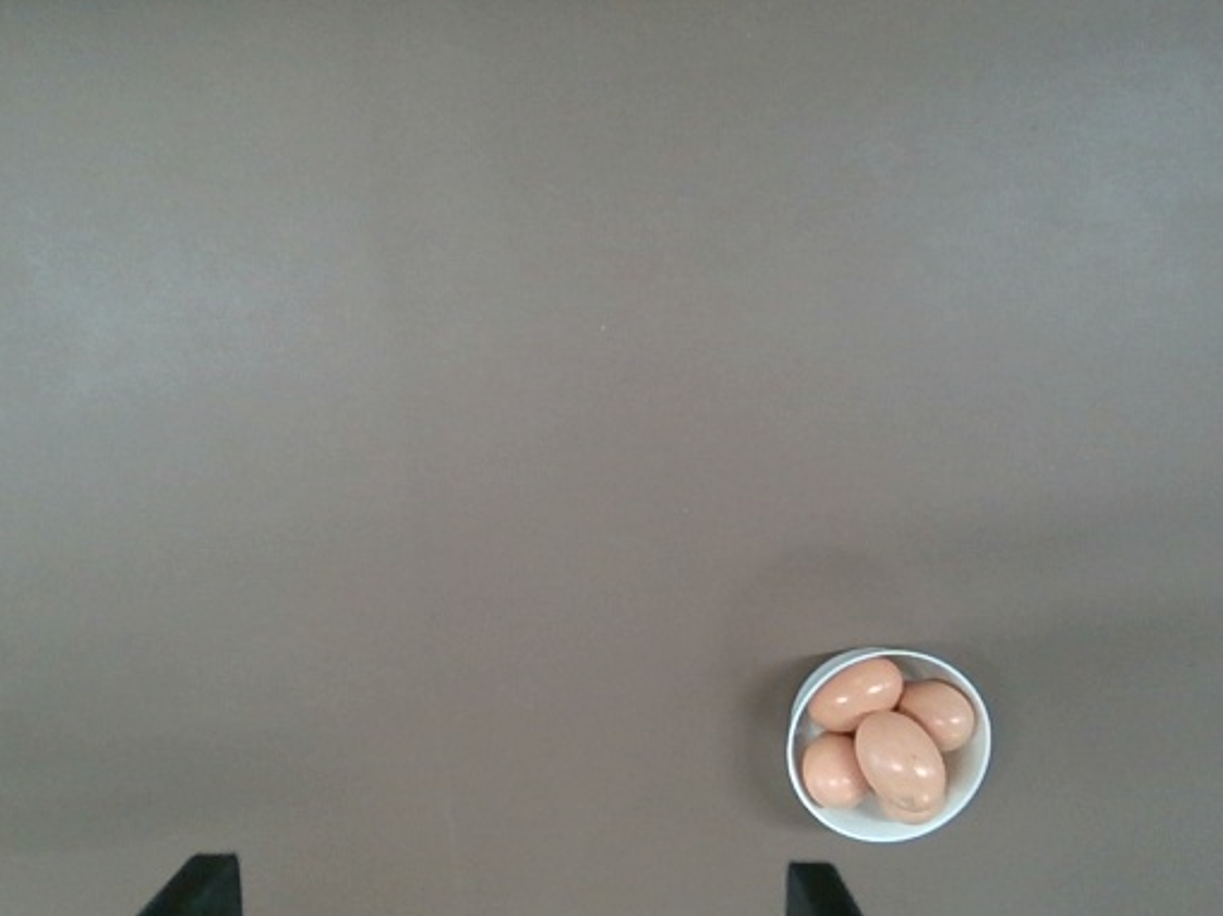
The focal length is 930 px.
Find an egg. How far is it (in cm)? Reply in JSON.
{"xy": [869, 684], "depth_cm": 53.1}
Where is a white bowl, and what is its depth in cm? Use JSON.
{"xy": [862, 821], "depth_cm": 54.8}
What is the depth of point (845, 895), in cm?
13.1
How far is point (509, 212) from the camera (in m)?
0.527
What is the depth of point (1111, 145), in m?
0.516
